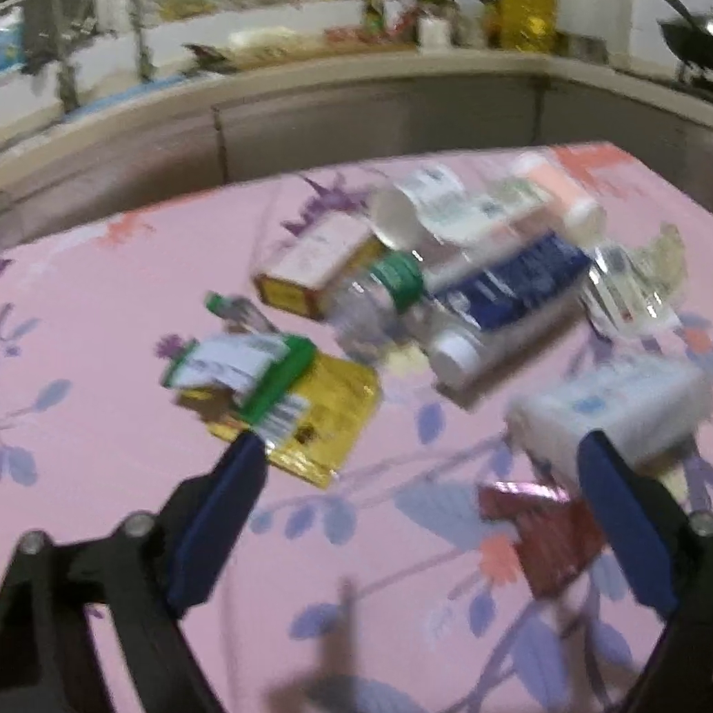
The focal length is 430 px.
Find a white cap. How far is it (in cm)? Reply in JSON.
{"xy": [454, 351], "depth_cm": 22.5}
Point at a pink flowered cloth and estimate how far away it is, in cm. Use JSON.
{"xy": [373, 638], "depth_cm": 15.2}
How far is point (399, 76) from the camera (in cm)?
70.3
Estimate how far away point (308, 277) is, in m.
0.289
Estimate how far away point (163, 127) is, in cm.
51.1
